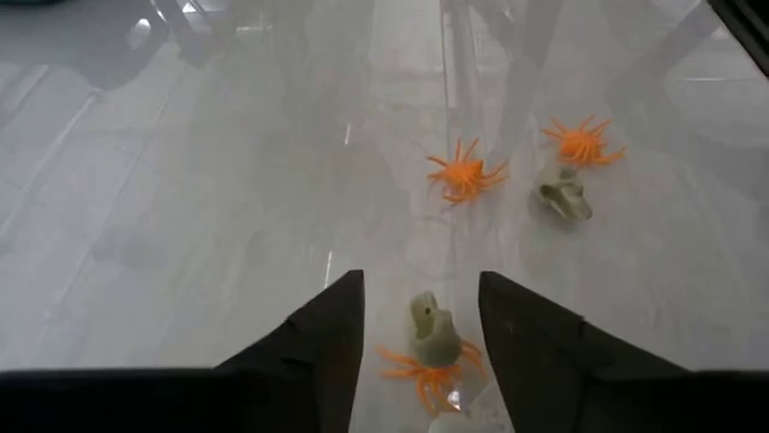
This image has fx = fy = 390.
Operator: Distance of the skull at 559,184 from the gripper fingertips in inches?
Robot: 2.8
Operator: How far must the end effector travel sideways and vertically to aim directly at the small orange spider at 434,378 in inches?
Robot: right by 0.2, then down by 1.3
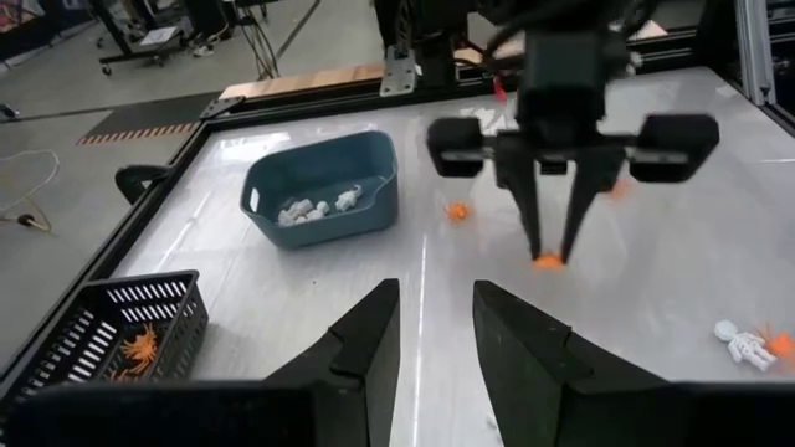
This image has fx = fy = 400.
Operator: Distance of the blue-grey bin at 313,171 from the gripper fingertips in inches?
Robot: 14.8
Operator: How far must the end effector travel sideways and vertically to aim directly at the white skeleton at 747,349 in inches?
Robot: right by 8.2, then down by 4.1
